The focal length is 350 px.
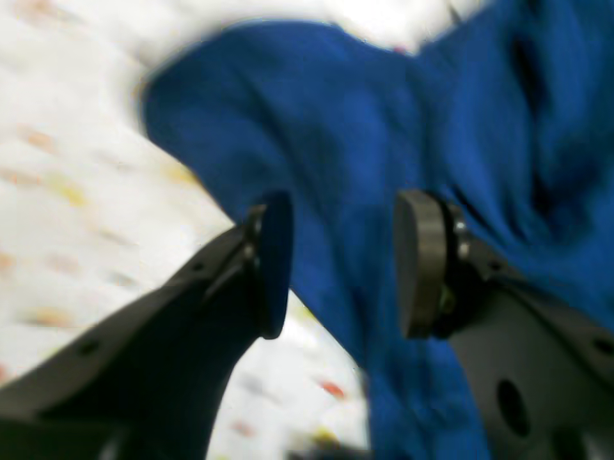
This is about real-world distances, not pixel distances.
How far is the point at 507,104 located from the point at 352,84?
74 millimetres

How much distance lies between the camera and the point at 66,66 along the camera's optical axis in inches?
6.54

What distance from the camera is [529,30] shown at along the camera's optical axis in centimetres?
14.6

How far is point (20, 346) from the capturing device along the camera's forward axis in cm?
17.8

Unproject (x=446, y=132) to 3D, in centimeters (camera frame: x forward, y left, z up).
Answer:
(15.5, -6.5, 4.5)

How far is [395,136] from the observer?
16.0 centimetres

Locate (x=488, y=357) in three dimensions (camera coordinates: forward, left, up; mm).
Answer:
(76, -43, -30)

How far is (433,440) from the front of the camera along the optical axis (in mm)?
170

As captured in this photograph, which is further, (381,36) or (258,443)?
(258,443)

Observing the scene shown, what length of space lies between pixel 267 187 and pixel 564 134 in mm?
143

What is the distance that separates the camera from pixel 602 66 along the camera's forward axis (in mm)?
146

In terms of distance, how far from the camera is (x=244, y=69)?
0.525ft

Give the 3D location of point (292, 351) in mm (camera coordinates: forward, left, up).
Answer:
(173, 6, -60)

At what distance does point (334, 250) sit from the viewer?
166 mm

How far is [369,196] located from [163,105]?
3.99 inches

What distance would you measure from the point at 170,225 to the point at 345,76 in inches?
4.14

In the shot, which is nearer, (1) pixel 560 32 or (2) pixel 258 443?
(1) pixel 560 32

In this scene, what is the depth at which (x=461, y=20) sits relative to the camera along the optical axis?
0.496 ft

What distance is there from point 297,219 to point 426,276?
0.091m

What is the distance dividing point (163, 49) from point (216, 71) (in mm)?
25
